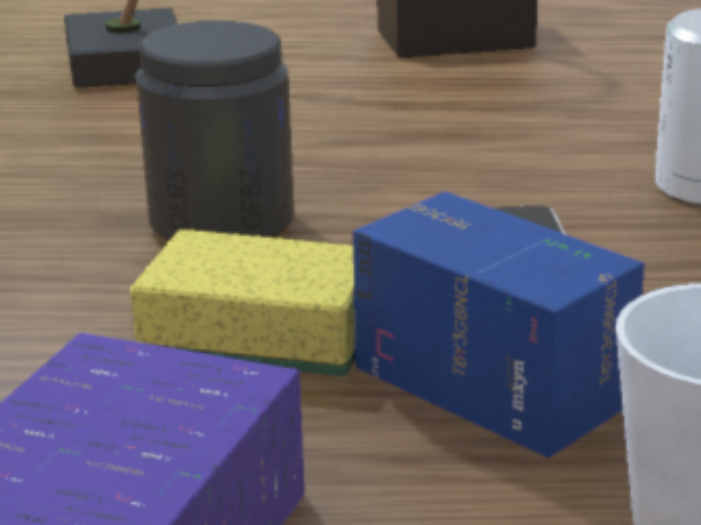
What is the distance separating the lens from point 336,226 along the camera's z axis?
0.939 meters

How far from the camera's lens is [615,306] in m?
0.702

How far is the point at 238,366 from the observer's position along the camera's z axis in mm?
655

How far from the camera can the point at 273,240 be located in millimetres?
828

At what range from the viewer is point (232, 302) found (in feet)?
2.527

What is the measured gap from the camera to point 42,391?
0.640 m

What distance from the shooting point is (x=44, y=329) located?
32.54 inches

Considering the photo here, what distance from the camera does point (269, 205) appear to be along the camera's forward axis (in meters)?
0.905

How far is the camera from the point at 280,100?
0.889 meters
